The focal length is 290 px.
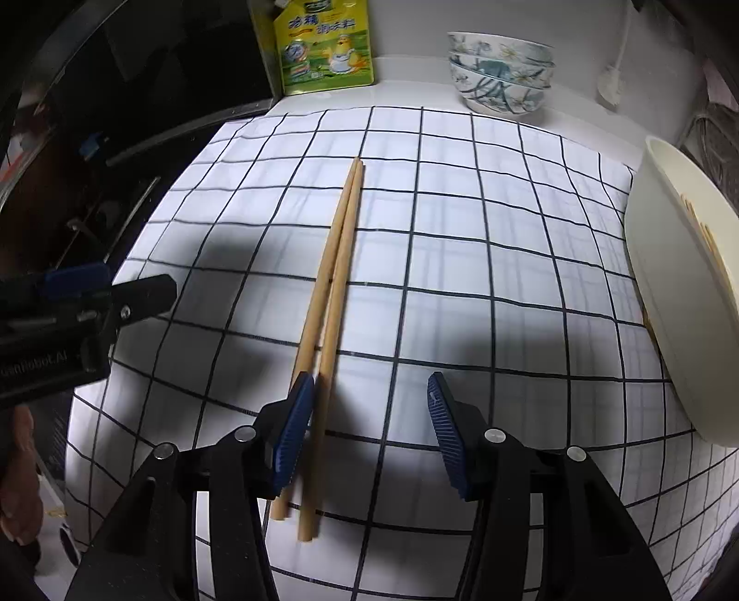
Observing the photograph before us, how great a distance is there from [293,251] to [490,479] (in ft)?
0.510

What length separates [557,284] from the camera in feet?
0.479

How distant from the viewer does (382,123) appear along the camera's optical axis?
217mm

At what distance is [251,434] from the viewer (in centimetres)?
7.3

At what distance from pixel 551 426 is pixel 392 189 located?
17.7cm

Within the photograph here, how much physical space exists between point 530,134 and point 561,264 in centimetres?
15.2

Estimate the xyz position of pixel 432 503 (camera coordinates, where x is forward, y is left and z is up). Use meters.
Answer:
(0.103, -0.027, -0.083)

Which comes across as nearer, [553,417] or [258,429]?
[258,429]

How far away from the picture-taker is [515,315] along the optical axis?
13.9 cm

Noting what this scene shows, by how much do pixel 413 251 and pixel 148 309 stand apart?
14.3 cm

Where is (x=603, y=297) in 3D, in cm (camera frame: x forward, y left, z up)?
(14.0, -15.4, 1.2)

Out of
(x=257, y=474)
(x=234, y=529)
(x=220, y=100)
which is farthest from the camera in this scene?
(x=220, y=100)

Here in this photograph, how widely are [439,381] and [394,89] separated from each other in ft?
1.198

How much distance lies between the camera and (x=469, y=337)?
13.6cm

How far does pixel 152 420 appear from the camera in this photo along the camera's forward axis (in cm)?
12.3

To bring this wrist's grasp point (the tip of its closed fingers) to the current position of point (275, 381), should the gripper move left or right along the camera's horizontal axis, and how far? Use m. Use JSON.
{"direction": "left", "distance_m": 0.049}

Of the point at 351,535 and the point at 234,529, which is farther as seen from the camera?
the point at 351,535

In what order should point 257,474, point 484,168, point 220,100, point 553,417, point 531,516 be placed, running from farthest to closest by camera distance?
point 220,100 > point 484,168 > point 553,417 > point 531,516 > point 257,474

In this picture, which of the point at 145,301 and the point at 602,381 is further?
the point at 602,381

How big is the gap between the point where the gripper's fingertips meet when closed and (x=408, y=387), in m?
0.017

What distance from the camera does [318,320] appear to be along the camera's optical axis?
5.64 inches

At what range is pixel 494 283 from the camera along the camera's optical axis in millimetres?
149

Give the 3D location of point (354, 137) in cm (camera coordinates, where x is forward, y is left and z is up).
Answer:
(21.4, 1.4, 15.5)

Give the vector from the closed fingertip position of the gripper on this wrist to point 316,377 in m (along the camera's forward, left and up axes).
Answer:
(0.002, 0.027, 0.007)

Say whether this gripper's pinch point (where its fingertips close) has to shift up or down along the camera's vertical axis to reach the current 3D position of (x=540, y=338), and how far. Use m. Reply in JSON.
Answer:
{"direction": "up", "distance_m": 0.024}

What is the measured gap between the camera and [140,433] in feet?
0.391

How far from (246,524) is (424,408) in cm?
9.4
